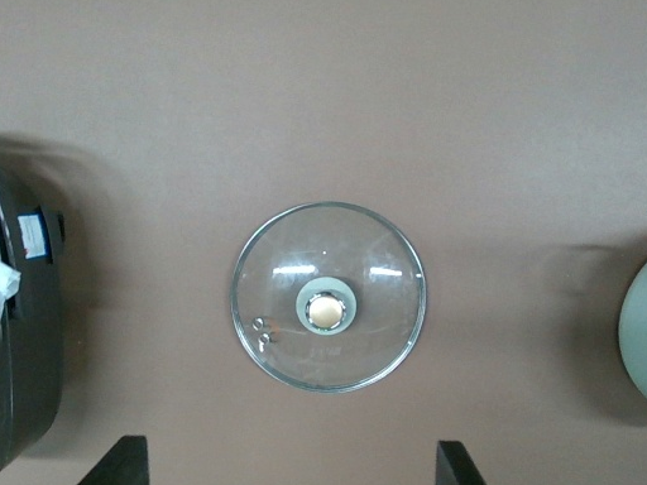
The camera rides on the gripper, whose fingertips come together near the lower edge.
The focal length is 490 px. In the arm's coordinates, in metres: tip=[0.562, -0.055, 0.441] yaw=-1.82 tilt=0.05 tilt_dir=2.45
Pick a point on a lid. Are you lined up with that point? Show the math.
Lid: pixel (327, 296)
Going straight down, the gripper lands at: (323, 287)
Offset right in the picture ~ 0.005 m
Offset up in the picture ~ -0.009 m
Picture right, in the arm's axes = (cos(yaw), sin(yaw)) = (cos(-1.82), sin(-1.82)) = (-0.247, -0.969)
Picture up, in the arm's axes = (-sin(yaw), cos(yaw)) = (0.969, -0.247)
Move = offset right * picture right + offset up * picture up = 0.005 * (-0.247, -0.969) + (-0.009) * (0.969, -0.247) = (-0.010, -0.003) m
Goal = tip + move = (0.562, -0.055) + (-0.010, -0.003) = (0.552, -0.058) m
Distance to move = sqrt((-0.010)**2 + (-0.003)**2) = 0.010 m
Lined up (within 0.02 m)? 0.010 < 0.02, so yes
